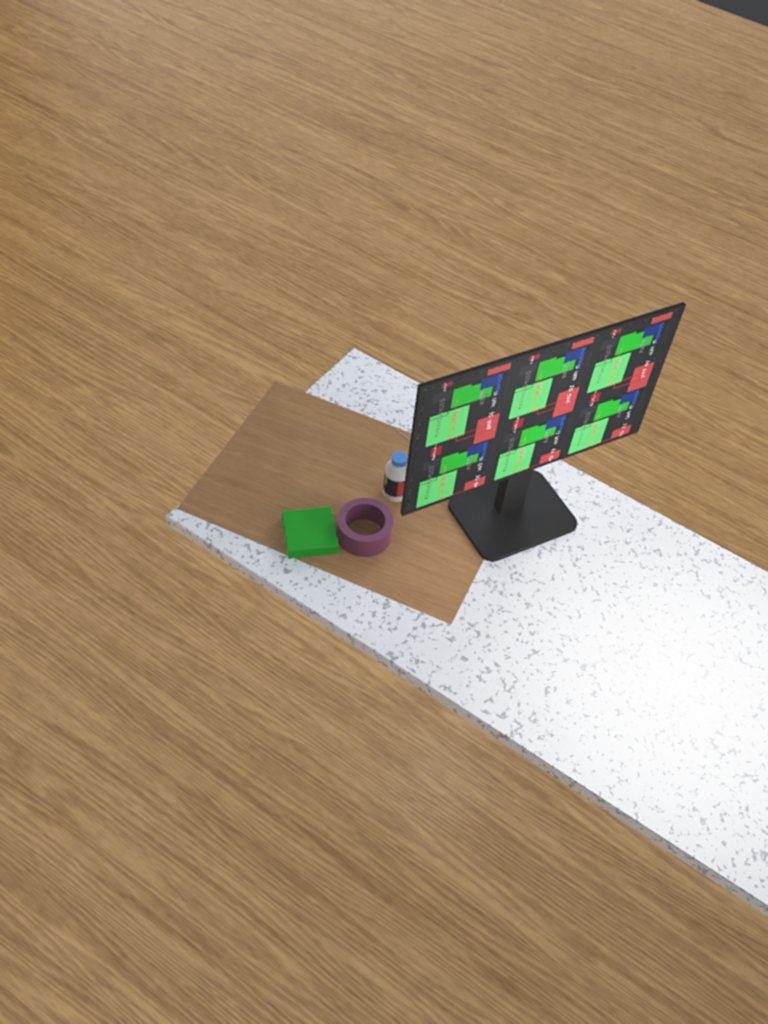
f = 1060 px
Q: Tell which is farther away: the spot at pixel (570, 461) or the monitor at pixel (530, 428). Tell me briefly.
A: Farther: the spot at pixel (570, 461)
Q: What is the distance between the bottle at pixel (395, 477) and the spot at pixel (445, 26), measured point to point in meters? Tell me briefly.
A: roughly 3.96 m
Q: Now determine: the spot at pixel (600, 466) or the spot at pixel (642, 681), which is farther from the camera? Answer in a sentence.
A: The spot at pixel (600, 466) is the more distant one.
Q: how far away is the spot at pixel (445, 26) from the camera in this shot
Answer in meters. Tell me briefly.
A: Depth: 5.22 m.
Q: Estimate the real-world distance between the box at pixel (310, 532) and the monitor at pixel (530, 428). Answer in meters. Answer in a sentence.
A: I'd say 0.46 m.
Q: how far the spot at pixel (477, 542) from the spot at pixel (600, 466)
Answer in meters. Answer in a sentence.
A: It's about 1.53 m.
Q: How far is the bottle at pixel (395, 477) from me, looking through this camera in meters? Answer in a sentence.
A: It's 2.04 m away.
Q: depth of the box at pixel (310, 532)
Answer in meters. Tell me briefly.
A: Roughly 2.00 m from the viewpoint.
